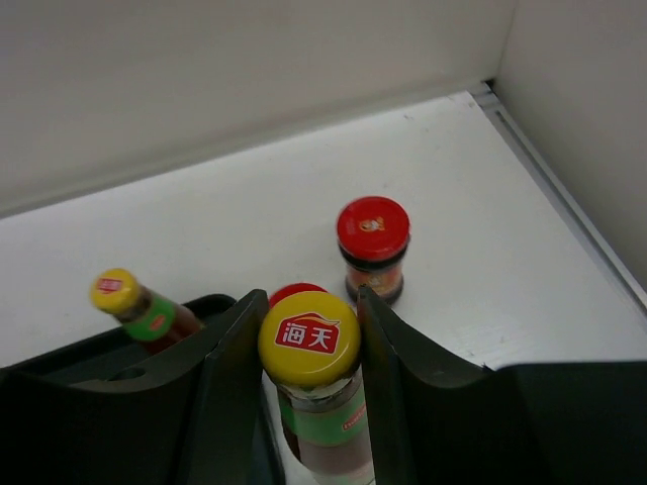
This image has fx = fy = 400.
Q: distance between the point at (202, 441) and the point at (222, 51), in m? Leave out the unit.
0.535
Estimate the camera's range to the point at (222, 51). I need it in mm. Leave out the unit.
508
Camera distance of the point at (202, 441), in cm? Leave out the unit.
7.0
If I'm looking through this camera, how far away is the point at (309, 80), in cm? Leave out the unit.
57.7
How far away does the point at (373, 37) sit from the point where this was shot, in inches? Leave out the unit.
21.5
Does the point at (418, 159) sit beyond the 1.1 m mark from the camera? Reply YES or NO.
NO
